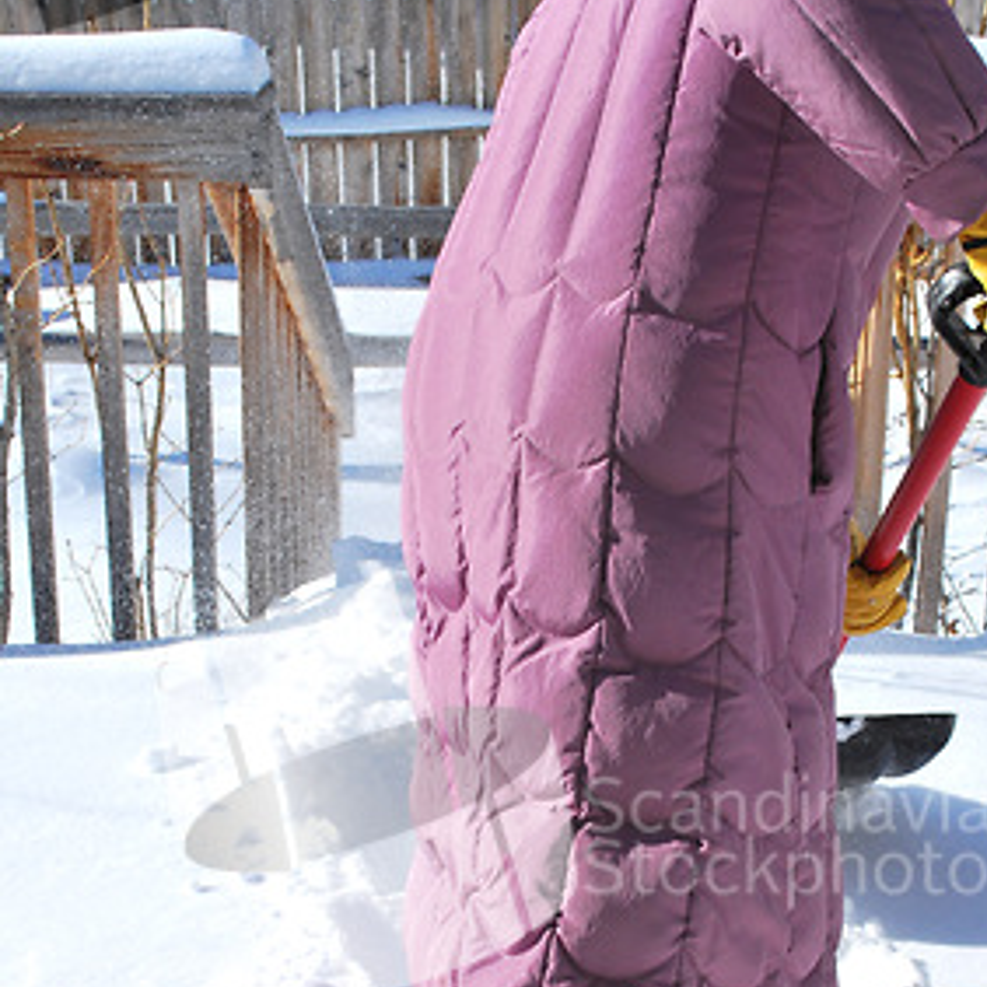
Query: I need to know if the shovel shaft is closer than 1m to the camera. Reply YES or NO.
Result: NO
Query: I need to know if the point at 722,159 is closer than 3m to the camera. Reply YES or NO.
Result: YES
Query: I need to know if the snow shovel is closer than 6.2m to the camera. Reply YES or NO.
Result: YES
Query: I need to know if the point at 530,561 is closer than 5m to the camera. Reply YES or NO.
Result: YES
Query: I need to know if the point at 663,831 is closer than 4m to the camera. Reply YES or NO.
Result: YES
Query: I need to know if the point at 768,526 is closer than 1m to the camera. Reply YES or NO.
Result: NO
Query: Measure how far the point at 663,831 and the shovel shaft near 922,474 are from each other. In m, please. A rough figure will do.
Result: 0.6
